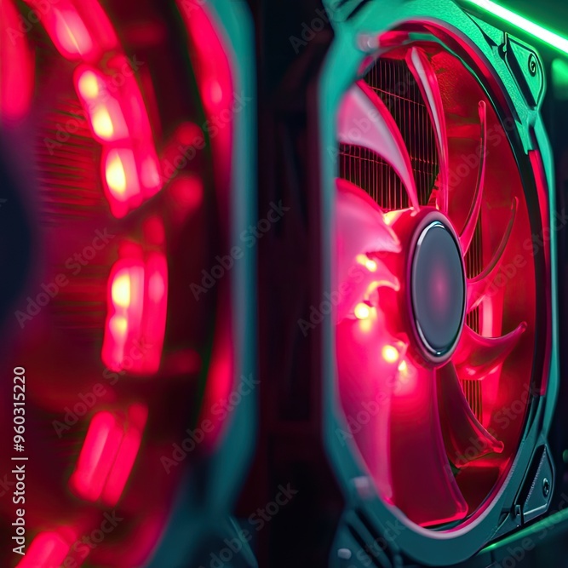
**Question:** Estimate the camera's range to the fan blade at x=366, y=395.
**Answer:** 13 in

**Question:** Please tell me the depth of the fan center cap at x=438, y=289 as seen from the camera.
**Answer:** 14 in

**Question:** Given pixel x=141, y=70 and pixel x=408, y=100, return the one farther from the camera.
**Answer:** pixel x=408, y=100

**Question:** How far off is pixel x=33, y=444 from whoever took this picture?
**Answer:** 11 in

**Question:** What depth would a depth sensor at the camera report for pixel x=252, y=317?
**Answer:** 12 in

